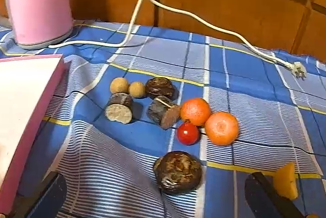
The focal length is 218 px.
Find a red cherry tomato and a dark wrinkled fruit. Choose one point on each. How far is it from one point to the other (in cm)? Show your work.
Red cherry tomato: at (187, 133), depth ≈ 24.9 cm
Dark wrinkled fruit: at (177, 171), depth ≈ 20.1 cm
Offset in the image plane ≈ 3.6 cm
Depth offset = 24.9 - 20.1 = 4.8 cm
Straight-line distance = √(offset in the image plane² + depth offset²) = √(3.6² + 4.8²) = 6.0 cm
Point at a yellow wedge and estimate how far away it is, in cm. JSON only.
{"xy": [286, 178], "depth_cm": 20.0}
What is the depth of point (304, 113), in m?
0.32
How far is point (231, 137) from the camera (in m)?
0.24
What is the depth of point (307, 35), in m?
0.46
